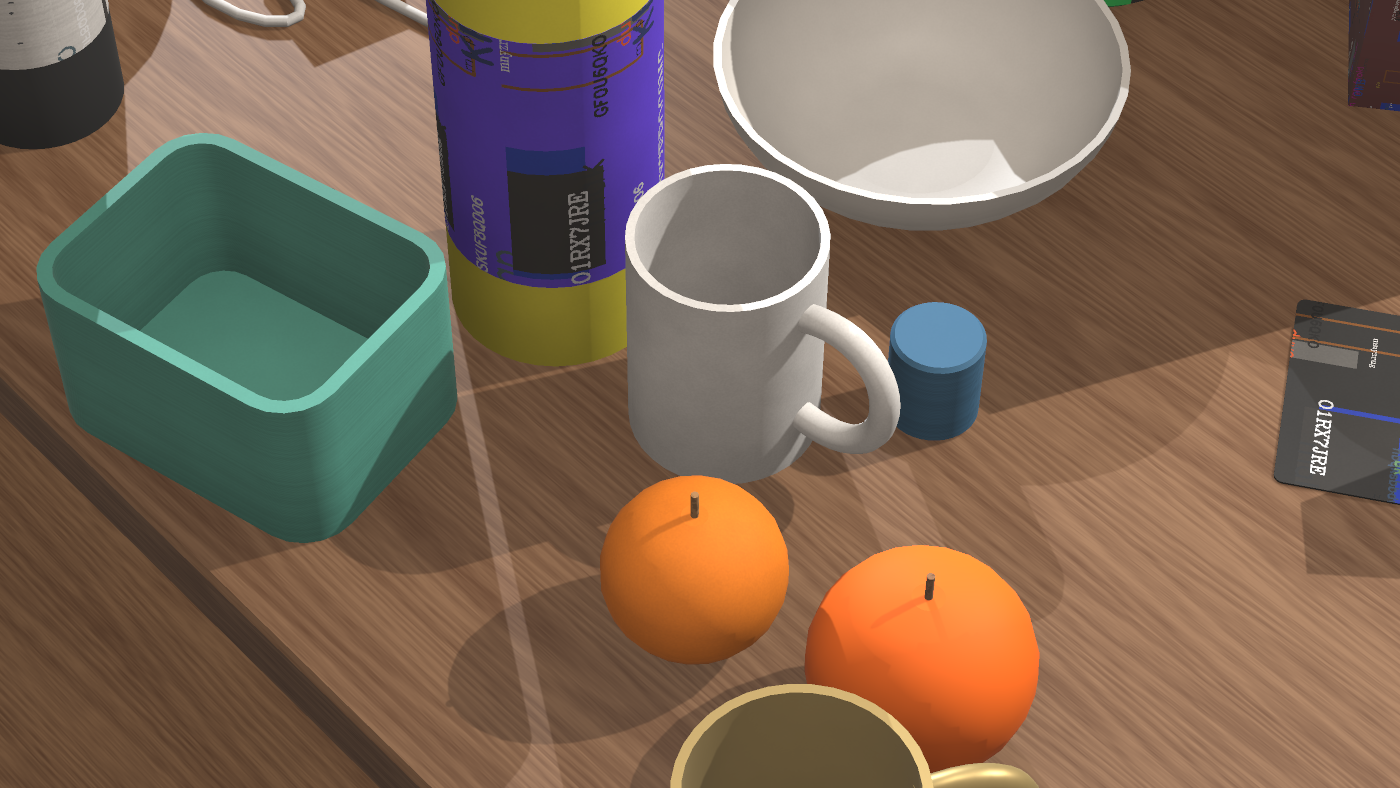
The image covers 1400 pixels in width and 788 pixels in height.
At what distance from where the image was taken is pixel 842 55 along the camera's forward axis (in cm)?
108.5

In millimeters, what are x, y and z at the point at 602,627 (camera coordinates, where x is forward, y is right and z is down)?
(918, -31, 75)

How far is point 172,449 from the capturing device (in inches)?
37.10

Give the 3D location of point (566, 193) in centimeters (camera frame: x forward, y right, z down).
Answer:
(92.8, -4.3, -6.5)

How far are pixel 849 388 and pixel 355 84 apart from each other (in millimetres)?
238

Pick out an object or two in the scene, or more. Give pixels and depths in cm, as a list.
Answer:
- cylinder (937, 369): 94.3 cm
- bin (258, 320): 100.1 cm

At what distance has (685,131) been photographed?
106.9cm

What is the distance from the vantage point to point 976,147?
3.473ft

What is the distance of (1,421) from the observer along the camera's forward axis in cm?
177.3

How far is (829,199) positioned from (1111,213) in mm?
115

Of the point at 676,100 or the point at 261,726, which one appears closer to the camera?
the point at 676,100

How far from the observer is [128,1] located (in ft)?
3.657

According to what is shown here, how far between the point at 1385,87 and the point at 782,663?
0.345 metres

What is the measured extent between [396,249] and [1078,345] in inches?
9.50

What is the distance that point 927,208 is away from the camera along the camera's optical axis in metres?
0.985

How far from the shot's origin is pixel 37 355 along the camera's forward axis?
993mm

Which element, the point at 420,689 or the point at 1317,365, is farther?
the point at 1317,365

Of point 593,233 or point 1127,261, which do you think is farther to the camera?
point 1127,261
